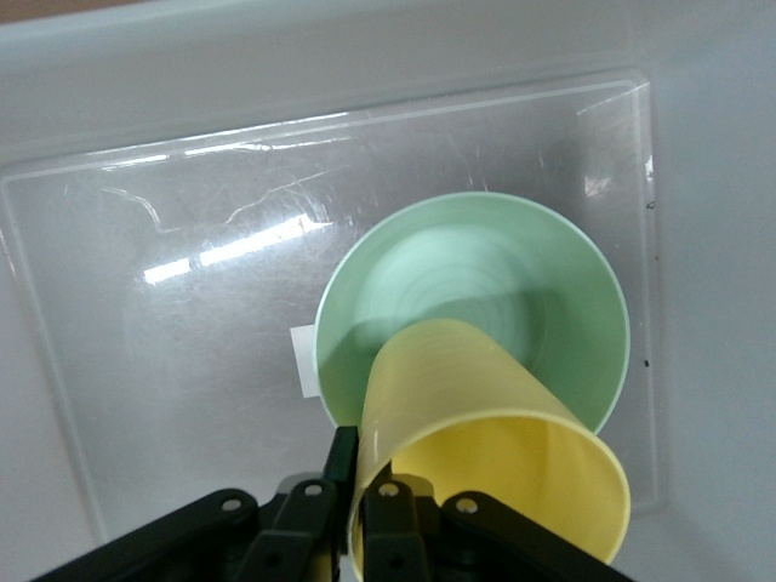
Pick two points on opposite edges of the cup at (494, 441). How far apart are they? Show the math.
Real span: about 6.5 cm
Edges: (359, 450), (595, 436)
Span in the image = sqrt((595 - 359)^2 + (450 - 436)^2) = 236 px
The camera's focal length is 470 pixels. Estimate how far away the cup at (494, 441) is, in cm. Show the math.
Distance = focal length * real span / span in the image = 470 * 6.5 / 236 = 12.9 cm
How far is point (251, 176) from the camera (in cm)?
20.6
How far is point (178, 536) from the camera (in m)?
0.10
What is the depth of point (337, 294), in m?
0.21
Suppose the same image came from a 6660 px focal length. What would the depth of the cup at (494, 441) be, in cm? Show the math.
Distance = focal length * real span / span in the image = 6660 * 6.5 / 236 = 183.4 cm
